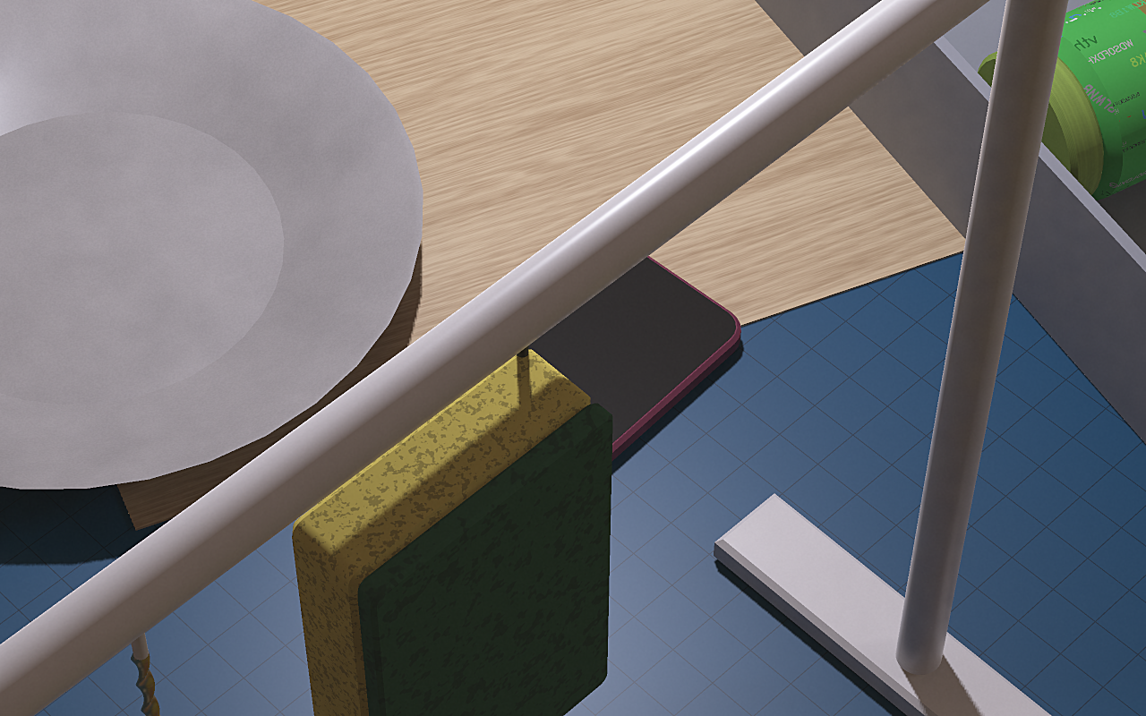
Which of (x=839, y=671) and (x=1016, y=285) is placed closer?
(x=839, y=671)

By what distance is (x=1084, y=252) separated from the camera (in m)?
1.049

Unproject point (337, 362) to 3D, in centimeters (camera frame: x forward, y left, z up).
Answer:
(105.7, 8.3, -0.2)

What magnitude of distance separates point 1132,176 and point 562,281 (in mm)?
498

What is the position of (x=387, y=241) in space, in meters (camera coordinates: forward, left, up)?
(1.095, 0.068, 0.043)

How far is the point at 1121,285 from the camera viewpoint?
40.76 inches

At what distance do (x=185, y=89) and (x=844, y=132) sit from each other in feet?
0.839

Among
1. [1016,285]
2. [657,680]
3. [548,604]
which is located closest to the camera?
[548,604]

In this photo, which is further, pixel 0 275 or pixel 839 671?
pixel 0 275

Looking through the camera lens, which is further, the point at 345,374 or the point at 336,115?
the point at 336,115

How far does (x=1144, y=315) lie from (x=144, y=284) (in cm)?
36.2

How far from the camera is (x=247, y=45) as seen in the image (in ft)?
3.803

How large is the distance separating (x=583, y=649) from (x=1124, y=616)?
0.352 m

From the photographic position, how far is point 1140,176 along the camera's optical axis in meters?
1.107

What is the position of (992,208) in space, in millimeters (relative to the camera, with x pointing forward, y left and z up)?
(810, -114, 40)

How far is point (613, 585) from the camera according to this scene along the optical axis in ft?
3.370

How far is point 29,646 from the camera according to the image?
1.937 ft

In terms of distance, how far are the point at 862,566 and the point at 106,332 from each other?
289mm

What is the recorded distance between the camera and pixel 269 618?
1018mm

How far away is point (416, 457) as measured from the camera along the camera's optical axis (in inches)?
25.59

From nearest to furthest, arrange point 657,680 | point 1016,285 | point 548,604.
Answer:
1. point 548,604
2. point 657,680
3. point 1016,285

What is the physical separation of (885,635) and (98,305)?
0.314 metres

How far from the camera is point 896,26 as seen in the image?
700 millimetres
